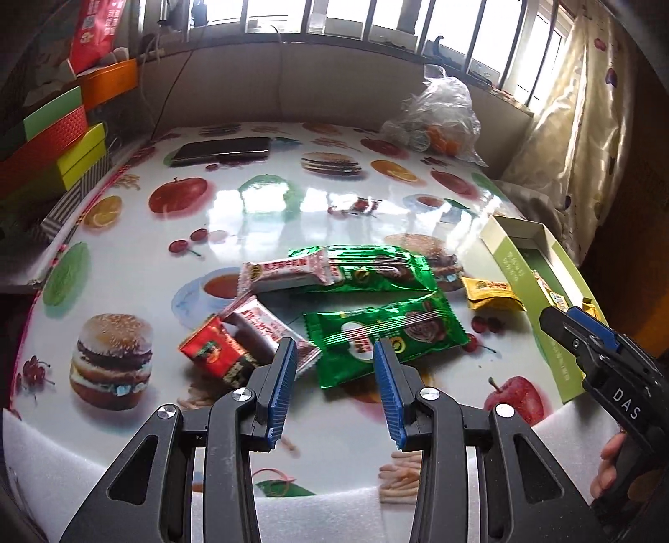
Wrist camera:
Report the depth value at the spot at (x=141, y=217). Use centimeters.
around 24 centimeters
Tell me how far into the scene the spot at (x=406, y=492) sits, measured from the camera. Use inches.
around 5 inches
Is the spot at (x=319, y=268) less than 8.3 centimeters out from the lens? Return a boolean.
false
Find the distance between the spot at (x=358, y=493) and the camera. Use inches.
around 5 inches
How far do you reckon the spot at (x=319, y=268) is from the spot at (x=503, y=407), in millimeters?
around 156 millimeters
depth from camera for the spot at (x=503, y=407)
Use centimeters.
around 6 centimeters
